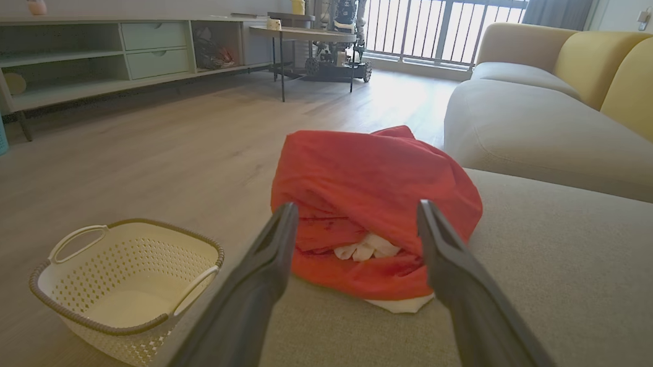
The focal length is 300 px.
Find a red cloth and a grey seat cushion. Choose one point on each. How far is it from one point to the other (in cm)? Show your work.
Red cloth: pixel (356, 178), depth ≈ 27.6 cm
Grey seat cushion: pixel (518, 73), depth ≈ 180.1 cm
Difference across the image ≈ 113.6 cm
Depth difference = 180.1 - 27.6 = 152.5 cm
Total distance = √(difference across the image² + depth difference²) = √(113.6² + 152.5²) = 190.2 cm
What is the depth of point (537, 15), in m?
2.784
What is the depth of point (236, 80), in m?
2.578
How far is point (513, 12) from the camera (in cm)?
292.8
